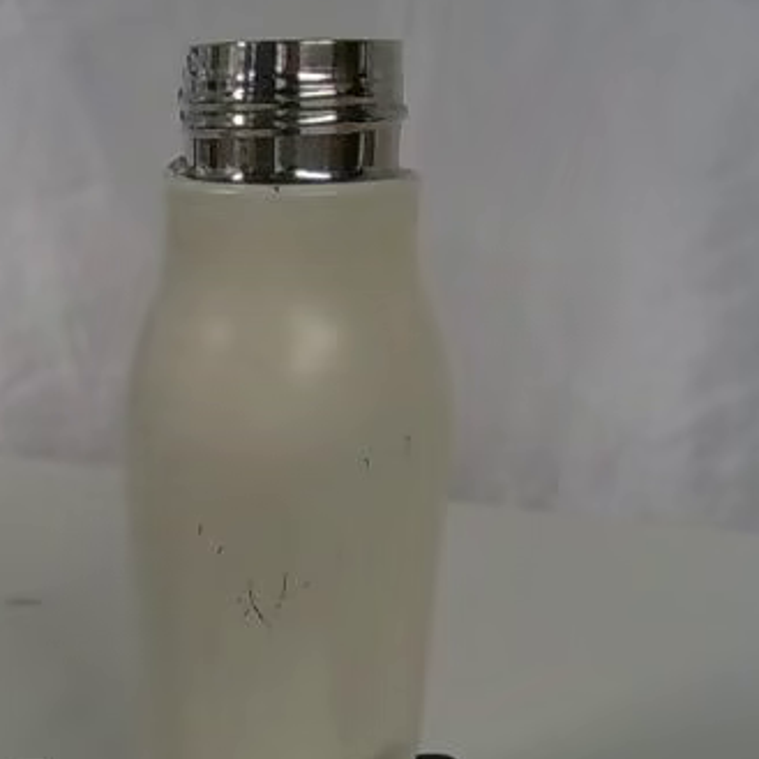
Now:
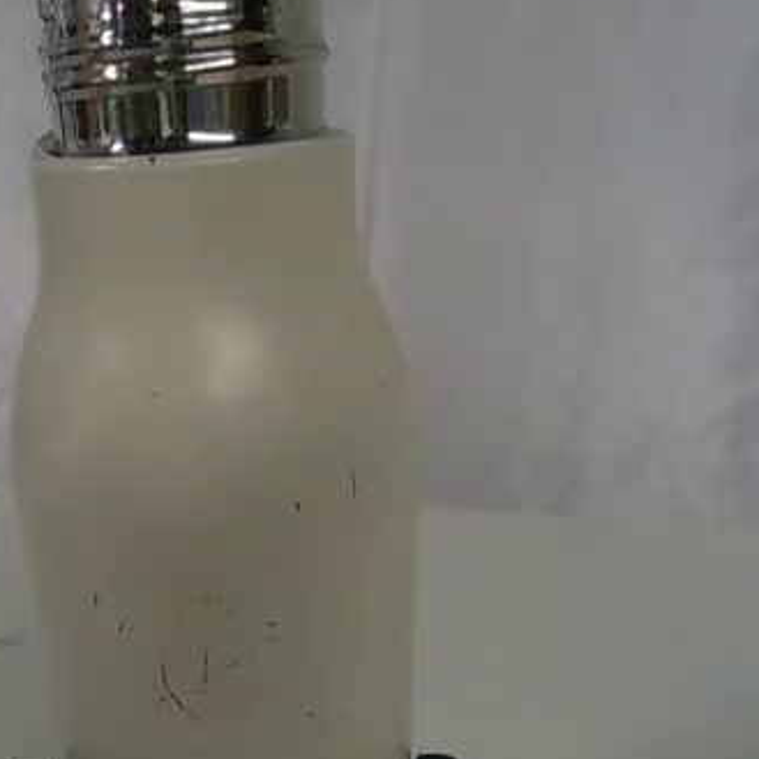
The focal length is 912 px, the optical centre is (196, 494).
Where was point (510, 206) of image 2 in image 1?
[507, 224]
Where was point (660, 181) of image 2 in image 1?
[645, 208]
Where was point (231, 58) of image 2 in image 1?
[334, 115]
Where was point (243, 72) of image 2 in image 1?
[342, 126]
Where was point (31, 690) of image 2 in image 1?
[57, 644]
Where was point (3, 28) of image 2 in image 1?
[41, 30]
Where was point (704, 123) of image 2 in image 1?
[686, 158]
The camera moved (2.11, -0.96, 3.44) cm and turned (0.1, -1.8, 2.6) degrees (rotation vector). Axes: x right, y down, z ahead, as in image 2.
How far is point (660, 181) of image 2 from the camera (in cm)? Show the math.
Match in image 1: (645, 208)
Lens distortion: small
Without the rotation = (645, 208) rotated by (-0.1, 1.8, -2.6) degrees = (667, 184)
Disparity in x = 667 − 660 = 7 px, too small to triangulate
Estimated depth ≈ 44.4 cm
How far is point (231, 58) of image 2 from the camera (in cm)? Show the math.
Match in image 1: (334, 115)
Lens distortion: small
Without the rotation = (334, 115) rotated by (-0.1, 1.8, -2.6) degrees = (346, 108)
Disparity in x = 346 − 231 = 115 px
Pixels from centre = 346 − 196 = 150 px
Depth = (focal length × move right − pixels from centre × move ahead) ÷ disparity = (912 × 2.11 − 150 × 3.44) ÷ 115 = (1924.32 − 516) ÷ 115 = 1408.32 ÷ 115 = 12.2 cm
